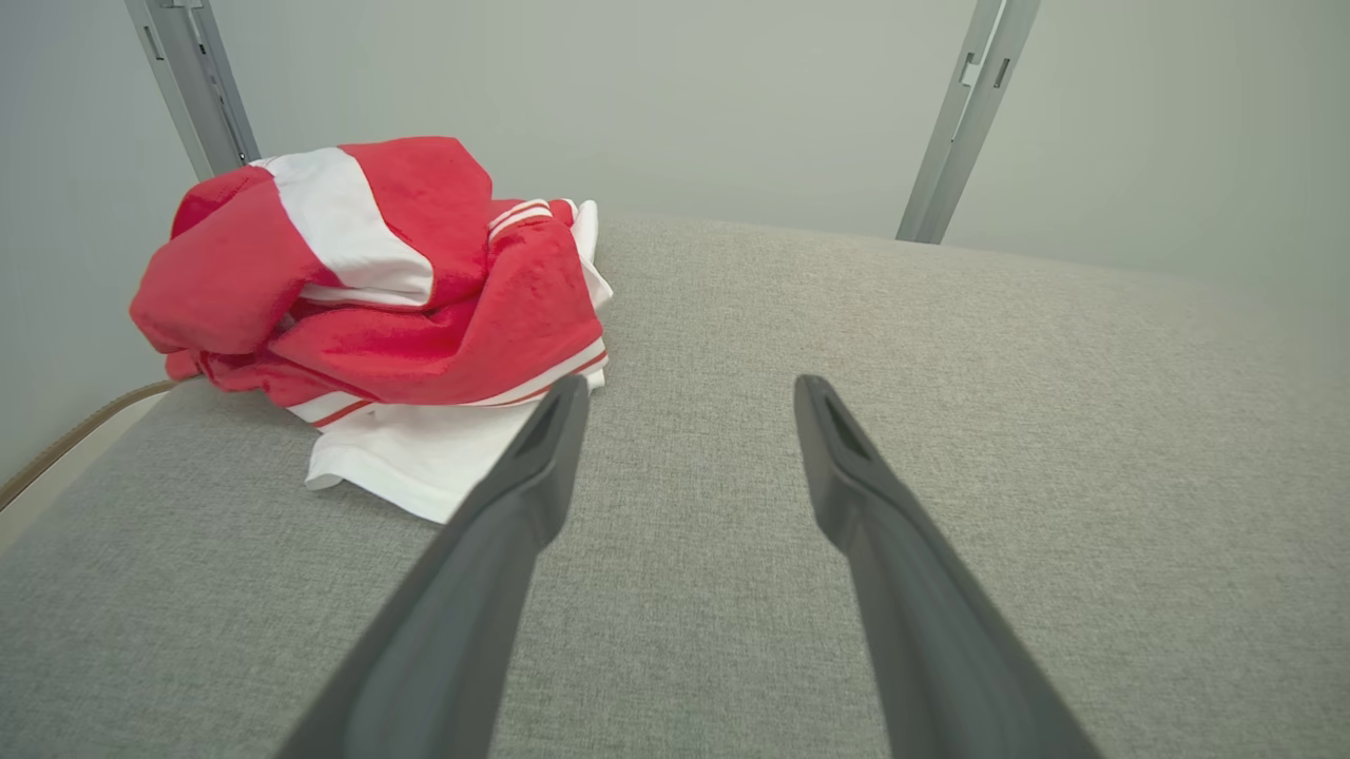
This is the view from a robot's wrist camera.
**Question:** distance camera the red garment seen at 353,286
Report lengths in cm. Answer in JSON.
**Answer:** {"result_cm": 21.9}

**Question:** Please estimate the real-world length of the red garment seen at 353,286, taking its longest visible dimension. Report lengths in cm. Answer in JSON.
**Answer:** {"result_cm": 19.4}

